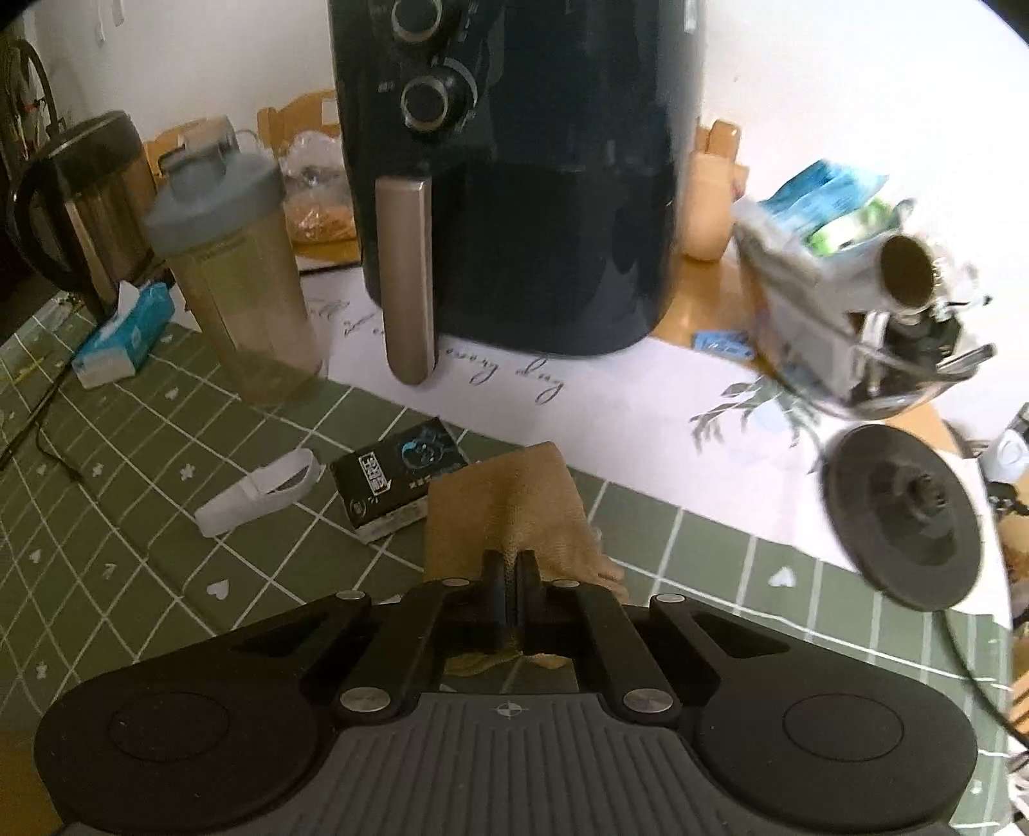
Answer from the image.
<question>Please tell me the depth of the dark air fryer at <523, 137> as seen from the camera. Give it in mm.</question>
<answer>223 millimeters</answer>
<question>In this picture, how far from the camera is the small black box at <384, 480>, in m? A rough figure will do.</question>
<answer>0.26 meters</answer>
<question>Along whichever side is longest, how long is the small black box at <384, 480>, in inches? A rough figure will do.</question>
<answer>3 inches</answer>
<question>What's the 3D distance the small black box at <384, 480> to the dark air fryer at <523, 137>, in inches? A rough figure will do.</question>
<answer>8 inches</answer>
